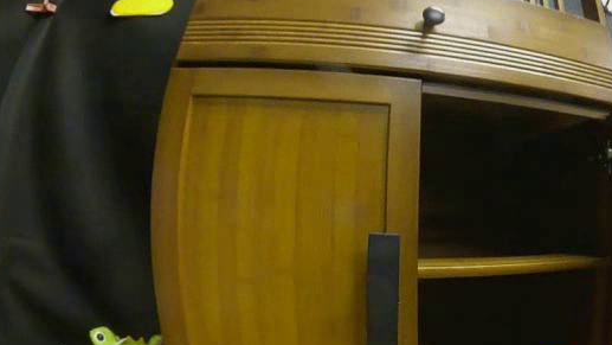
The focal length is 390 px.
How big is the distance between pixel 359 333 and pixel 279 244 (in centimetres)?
13.4

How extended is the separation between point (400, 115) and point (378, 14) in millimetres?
145

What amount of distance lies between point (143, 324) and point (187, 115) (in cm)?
65.9

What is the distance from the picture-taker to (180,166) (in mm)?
382

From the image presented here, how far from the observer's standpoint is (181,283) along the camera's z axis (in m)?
0.371

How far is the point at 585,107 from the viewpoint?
389 millimetres

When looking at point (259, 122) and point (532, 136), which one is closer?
point (259, 122)

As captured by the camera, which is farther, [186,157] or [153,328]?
[153,328]

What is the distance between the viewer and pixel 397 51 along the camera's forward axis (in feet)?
1.304

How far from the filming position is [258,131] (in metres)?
0.391

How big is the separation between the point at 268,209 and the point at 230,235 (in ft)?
0.164

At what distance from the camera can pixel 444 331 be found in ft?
2.495

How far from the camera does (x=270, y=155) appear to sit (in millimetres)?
388

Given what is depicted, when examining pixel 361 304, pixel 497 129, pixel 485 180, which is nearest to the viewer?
pixel 361 304

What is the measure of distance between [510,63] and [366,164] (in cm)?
22.7

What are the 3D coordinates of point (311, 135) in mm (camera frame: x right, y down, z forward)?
(5, -42, 390)

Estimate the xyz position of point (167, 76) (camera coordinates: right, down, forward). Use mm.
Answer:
(-345, -248, 839)

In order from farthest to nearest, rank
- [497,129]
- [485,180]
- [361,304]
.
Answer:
[485,180] → [497,129] → [361,304]

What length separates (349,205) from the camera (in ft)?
1.249

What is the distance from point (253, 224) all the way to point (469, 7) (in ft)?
1.269

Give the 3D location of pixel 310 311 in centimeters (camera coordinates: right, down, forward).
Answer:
(-0.3, 16.0, 37.1)

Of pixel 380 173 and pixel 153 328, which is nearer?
pixel 380 173

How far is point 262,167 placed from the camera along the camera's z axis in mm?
387
